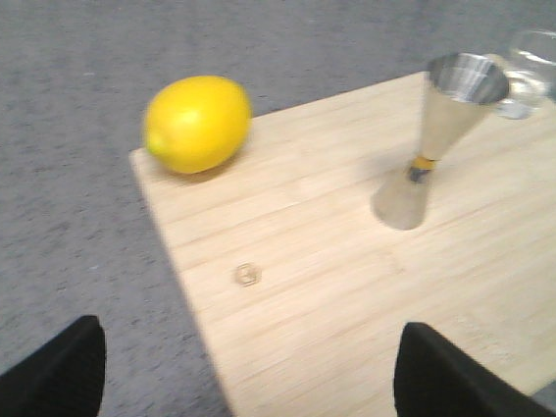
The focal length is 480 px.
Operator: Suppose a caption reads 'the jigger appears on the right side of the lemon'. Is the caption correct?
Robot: yes
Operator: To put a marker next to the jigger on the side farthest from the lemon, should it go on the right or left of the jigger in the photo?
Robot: right
